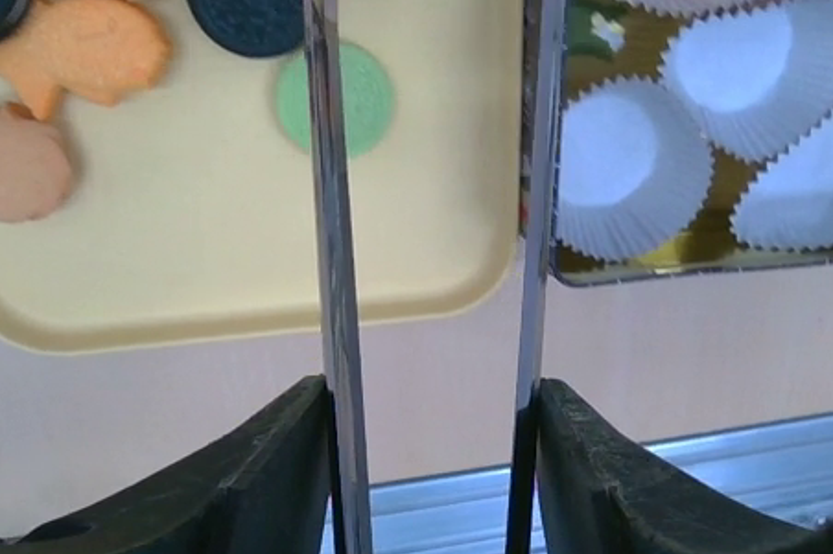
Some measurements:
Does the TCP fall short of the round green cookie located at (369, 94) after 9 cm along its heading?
Yes.
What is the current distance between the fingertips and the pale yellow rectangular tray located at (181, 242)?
Approximately 18.3 cm.
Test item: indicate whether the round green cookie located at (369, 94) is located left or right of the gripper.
Left.
